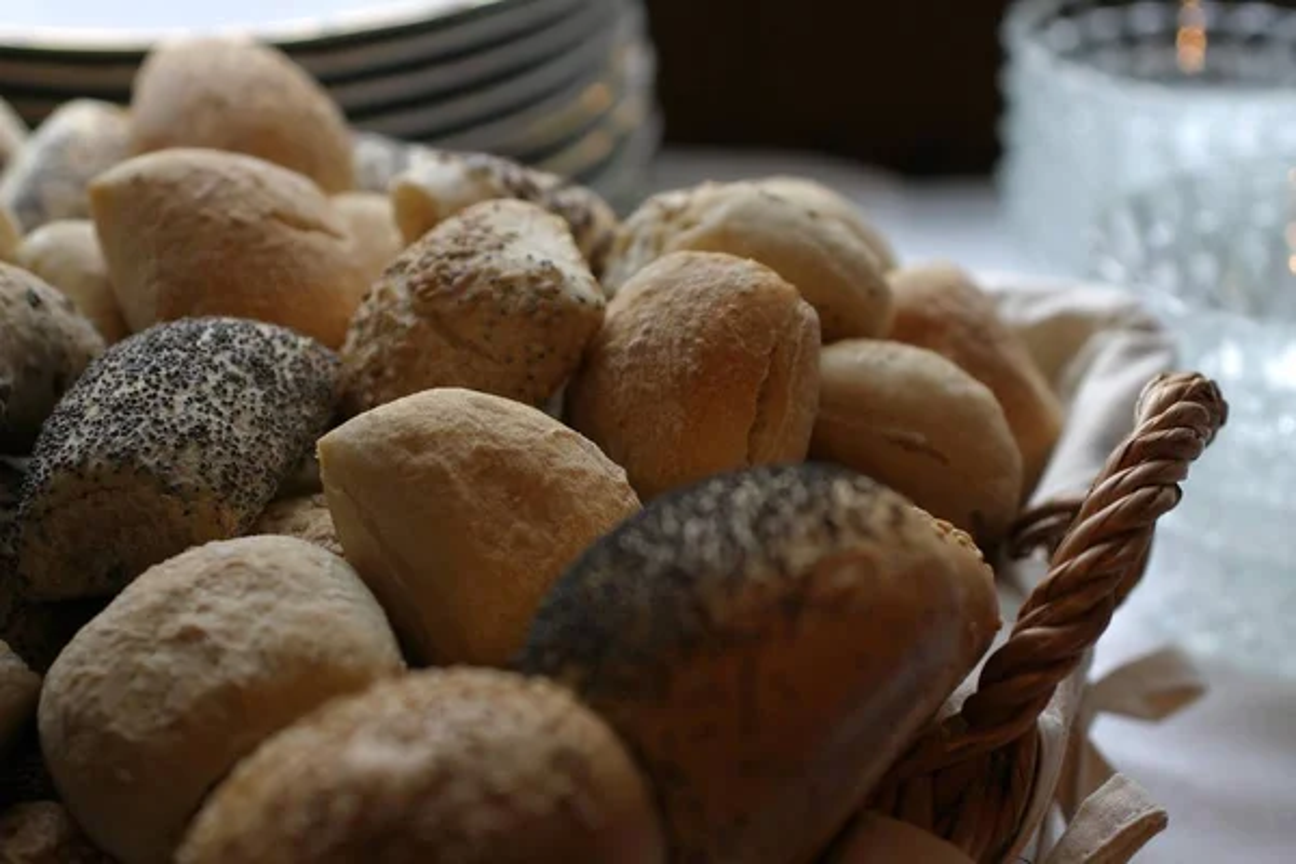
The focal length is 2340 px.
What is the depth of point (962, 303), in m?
0.584
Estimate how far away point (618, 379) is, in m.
0.513
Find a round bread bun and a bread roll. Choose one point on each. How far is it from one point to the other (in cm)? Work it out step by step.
Round bread bun: pixel (467, 517), depth ≈ 45.6 cm
Bread roll: pixel (167, 450), depth ≈ 48.5 cm
Gap in the image plane ≈ 6.6 cm
Depth gap = 48.5 − 45.6 = 2.9 cm
Total distance = √(gap in the image plane² + depth gap²) = √(6.6² + 2.9²) = 7.2 cm
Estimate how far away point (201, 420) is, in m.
0.494
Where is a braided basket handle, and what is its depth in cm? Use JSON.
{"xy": [1055, 621], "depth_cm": 45.4}
